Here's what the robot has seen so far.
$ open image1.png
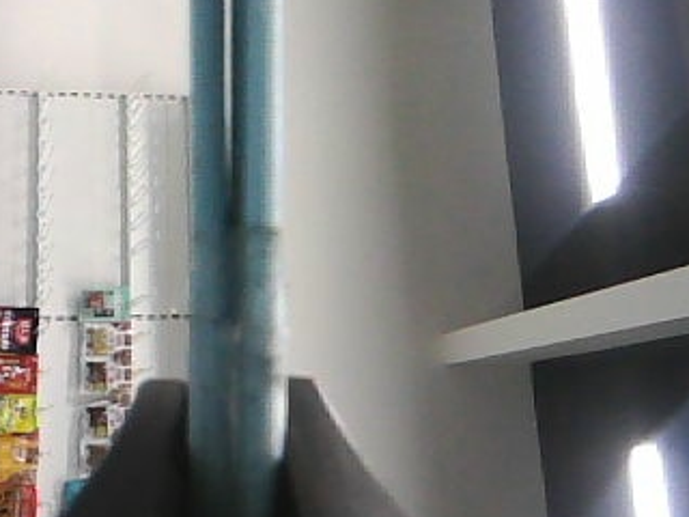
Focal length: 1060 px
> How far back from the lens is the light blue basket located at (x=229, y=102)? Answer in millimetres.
102 mm.
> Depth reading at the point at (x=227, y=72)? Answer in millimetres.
102 mm.
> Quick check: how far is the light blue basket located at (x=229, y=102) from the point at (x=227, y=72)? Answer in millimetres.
3 mm.
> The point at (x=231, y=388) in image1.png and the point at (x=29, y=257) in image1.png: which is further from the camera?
The point at (x=29, y=257) in image1.png.
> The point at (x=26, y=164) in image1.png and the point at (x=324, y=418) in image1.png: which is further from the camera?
The point at (x=26, y=164) in image1.png.
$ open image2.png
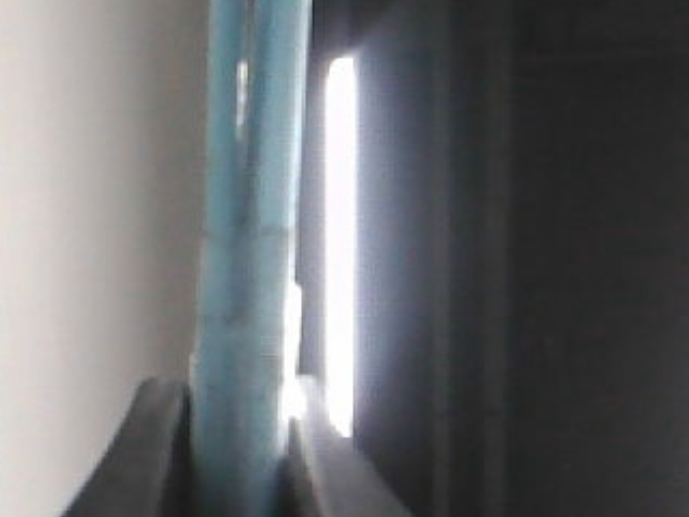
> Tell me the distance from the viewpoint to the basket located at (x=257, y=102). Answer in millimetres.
106 mm.
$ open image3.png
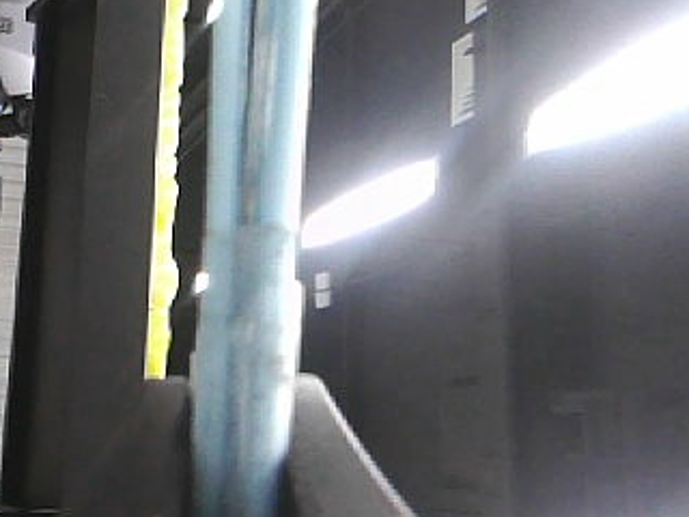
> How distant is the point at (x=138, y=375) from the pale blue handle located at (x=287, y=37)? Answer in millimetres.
1342 mm.
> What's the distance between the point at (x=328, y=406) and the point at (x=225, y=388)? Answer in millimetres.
14 mm.
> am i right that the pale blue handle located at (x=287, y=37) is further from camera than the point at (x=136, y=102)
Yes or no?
No.
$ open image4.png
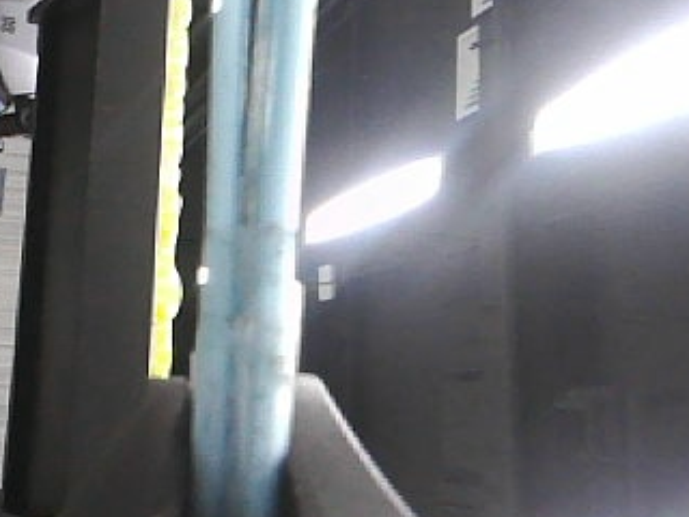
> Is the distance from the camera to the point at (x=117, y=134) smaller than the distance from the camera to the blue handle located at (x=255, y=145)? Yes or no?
No.
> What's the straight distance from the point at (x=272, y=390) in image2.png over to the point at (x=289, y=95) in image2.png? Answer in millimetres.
30 mm.
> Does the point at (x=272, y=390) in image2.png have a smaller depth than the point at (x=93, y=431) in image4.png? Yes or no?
Yes.
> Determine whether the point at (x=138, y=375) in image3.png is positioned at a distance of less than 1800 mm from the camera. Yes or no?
Yes.
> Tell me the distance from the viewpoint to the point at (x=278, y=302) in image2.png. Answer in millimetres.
109 mm.
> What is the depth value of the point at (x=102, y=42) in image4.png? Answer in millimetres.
1439 mm.
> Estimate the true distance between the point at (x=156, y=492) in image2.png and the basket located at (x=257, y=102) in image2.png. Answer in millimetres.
39 mm.
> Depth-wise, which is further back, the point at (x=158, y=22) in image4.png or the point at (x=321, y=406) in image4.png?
The point at (x=158, y=22) in image4.png.
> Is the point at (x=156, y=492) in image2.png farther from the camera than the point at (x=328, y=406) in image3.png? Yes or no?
No.
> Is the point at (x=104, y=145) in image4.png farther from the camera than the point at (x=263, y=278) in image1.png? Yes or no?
Yes.
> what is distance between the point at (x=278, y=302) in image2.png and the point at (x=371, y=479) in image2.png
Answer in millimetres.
21 mm.
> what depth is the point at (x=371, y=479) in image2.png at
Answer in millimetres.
98 mm.
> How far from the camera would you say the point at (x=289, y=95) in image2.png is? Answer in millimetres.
107 mm.
